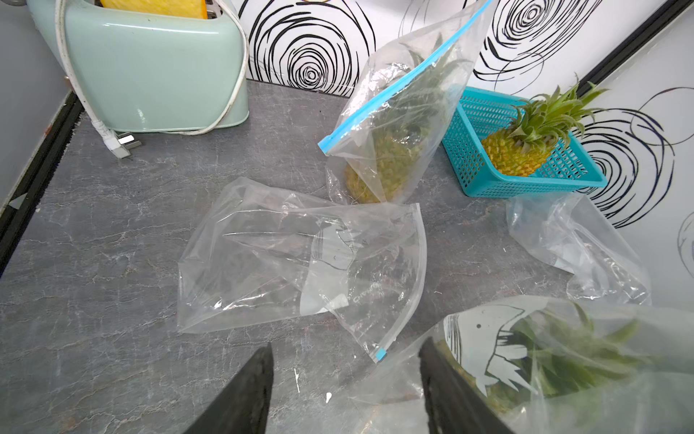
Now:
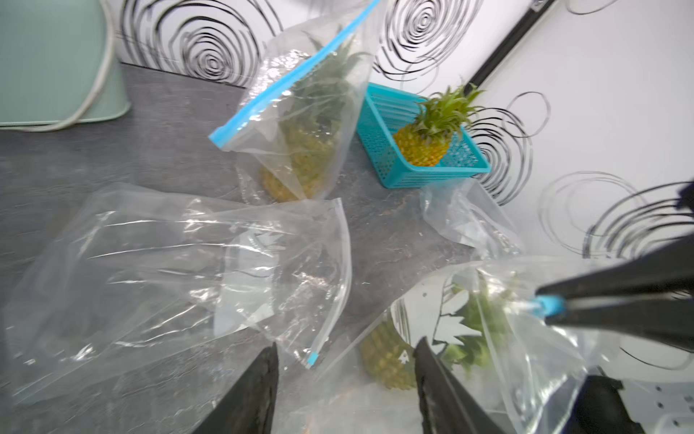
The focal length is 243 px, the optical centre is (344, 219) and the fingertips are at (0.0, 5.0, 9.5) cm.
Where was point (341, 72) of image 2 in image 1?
[437, 82]
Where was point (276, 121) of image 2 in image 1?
[369, 129]
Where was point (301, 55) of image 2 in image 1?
[401, 67]
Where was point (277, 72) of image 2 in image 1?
[376, 84]
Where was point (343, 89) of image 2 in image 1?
[437, 98]
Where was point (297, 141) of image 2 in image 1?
[384, 147]
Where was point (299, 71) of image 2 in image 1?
[399, 84]
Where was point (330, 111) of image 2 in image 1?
[421, 119]
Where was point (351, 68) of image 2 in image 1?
[447, 76]
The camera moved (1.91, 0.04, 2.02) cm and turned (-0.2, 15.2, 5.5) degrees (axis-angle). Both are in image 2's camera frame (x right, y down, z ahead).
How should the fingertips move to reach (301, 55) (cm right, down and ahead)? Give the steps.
Same point in image 1: (401, 67)
Lens distortion: small
With the camera's turn undone = (401, 67) rotated by (0.2, -15.2, -5.5) degrees = (321, 67)
Disparity in x = 321 − 301 = 20 px
Pixels from centre = 321 − 344 = -23 px
Depth = (focal length × move right − pixels from centre × move ahead) / disparity = (243 × 1.91 − (-23) × 2.02) / 20 = (464.13 − (-46.46)) / 20 = 510.59 / 20 = 25.5 cm
Right of the camera ≈ -4.5 cm
Down from the camera ≈ -16.2 cm
From the fingertips = (right, down, depth) − fingertips = (-4.5, -16.2, 25.5) − (0.0, 5.0, 9.5) = (-4.5, -21.2, 16.0) cm
Between the fingers? no
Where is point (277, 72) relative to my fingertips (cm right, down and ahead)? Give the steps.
Same point in image 1: (376, 84)
Lens distortion: small, but non-square pixels can throw off triangulation
Estimated depth ≈ 24.4 cm
Right of the camera ≈ -6.8 cm
Down from the camera ≈ -13.9 cm
From the fingertips = (right, down, depth) − fingertips = (-6.8, -13.9, 24.4) − (0.0, 5.0, 9.5) = (-6.8, -18.9, 14.9) cm
Between the fingers? no
